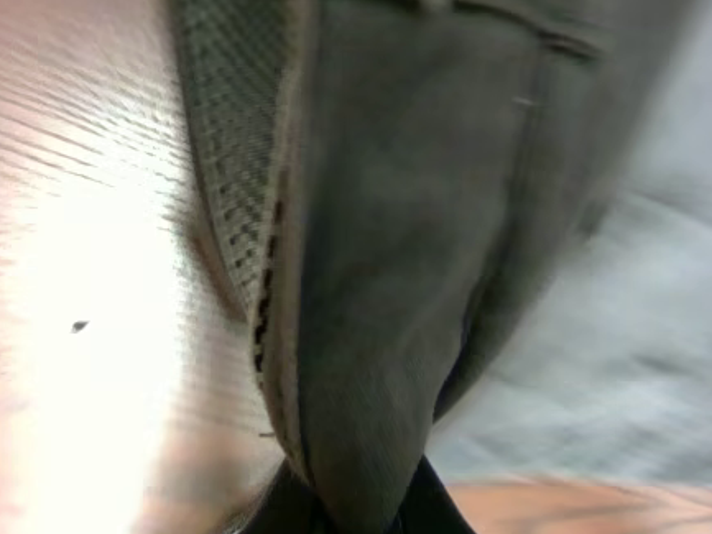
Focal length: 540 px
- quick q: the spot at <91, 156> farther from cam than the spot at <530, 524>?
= no
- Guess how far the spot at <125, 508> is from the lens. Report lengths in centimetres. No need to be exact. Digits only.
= 26
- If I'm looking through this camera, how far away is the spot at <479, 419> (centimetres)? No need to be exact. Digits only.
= 28
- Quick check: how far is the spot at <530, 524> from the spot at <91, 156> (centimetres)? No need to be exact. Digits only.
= 33
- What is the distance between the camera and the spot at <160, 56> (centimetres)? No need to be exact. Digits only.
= 17
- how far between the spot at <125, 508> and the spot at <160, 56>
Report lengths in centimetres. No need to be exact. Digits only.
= 21
